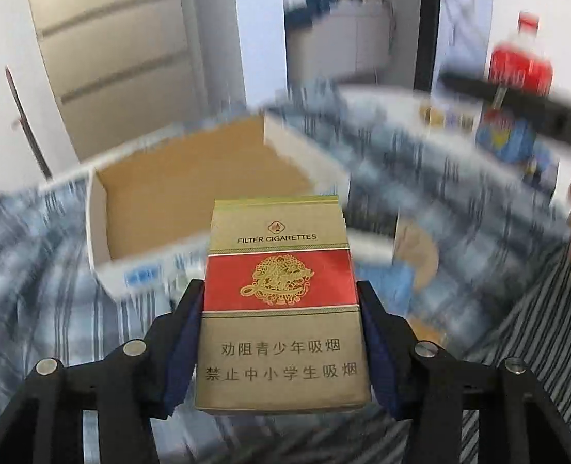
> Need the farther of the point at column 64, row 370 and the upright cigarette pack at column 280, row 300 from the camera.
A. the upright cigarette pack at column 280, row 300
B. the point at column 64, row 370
A
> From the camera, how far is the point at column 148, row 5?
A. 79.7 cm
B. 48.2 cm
A
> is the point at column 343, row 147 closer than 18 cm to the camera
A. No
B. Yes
A
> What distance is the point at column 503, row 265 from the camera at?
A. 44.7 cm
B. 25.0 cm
B
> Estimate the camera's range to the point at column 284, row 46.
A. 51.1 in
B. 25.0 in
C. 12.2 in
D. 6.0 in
A
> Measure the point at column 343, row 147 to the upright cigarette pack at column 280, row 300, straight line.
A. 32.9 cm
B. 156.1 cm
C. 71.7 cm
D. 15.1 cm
A
